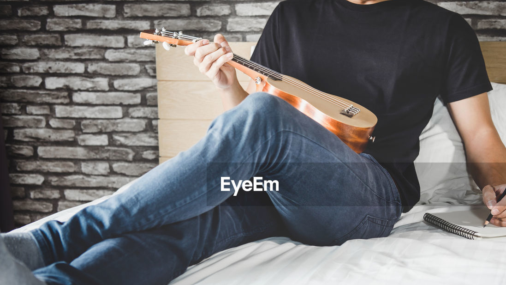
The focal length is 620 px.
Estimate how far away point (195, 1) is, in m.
1.84
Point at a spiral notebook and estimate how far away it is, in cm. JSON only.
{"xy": [476, 222], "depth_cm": 117.8}
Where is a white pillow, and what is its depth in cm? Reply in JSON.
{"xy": [452, 154], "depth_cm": 141.7}
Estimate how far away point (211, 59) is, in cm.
126.1
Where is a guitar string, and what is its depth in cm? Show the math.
Location: (271, 71)
Edges: (165, 31), (356, 109)
Size in the image = √((356 − 165)² + (109 − 31)²) = 206 px
Real size ≈ 42.8 cm
Distance = focal length × real size ÷ size in the image = 620 × 42.8 ÷ 206 = 128.8 cm
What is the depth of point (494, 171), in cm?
127.4
